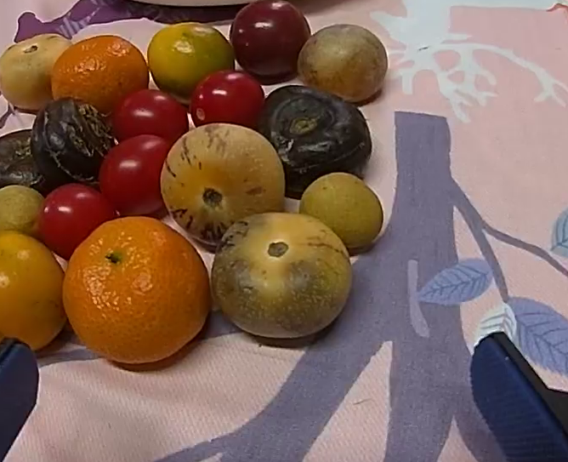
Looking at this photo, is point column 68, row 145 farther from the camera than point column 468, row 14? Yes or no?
no
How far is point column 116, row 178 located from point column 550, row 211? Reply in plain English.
A straight line from point column 116, row 178 to point column 550, row 211 would be 0.162 m long.
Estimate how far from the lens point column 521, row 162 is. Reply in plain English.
The range from the camera to point column 521, row 162 is 0.198 m.
